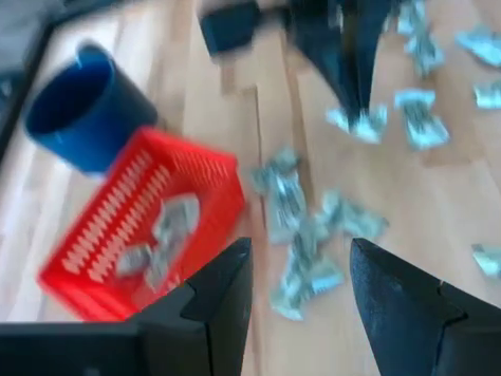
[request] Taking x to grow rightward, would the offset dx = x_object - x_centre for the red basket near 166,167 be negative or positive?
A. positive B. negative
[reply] B
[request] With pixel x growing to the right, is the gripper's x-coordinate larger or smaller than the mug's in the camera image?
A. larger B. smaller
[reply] A
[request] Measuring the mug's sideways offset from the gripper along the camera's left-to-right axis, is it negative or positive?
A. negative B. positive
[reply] A
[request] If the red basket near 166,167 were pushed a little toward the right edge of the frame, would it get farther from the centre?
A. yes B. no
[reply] B
